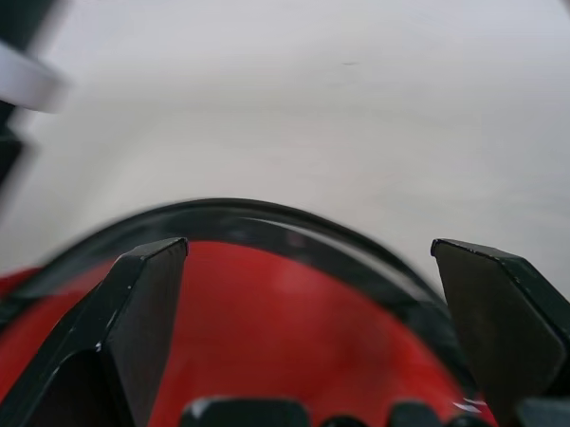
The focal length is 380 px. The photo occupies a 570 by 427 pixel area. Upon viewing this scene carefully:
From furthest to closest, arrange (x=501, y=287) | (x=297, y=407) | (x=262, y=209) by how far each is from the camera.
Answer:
(x=262, y=209) → (x=501, y=287) → (x=297, y=407)

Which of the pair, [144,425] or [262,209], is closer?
[144,425]

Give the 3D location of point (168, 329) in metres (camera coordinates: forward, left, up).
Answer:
(0.083, 0.026, -0.026)

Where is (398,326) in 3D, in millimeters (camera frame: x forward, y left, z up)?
(128, -39, -39)

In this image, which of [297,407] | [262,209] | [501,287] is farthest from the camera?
[262,209]

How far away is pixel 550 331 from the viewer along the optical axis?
0.062 metres

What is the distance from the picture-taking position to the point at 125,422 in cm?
6.4

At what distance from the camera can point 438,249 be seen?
10.5cm

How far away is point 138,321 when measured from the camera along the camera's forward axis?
0.222ft

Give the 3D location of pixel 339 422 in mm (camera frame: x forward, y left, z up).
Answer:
(63, -9, -36)

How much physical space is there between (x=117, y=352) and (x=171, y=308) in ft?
0.089

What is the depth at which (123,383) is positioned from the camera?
6.1 cm

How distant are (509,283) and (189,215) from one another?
0.131 meters

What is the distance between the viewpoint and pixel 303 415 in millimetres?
50

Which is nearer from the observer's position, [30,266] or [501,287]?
[501,287]

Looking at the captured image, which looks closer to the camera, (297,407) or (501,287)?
(297,407)

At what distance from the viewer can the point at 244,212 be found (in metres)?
0.171

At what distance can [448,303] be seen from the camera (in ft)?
0.313

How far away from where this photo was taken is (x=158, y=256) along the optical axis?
8.2cm

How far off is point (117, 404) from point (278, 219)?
128 mm
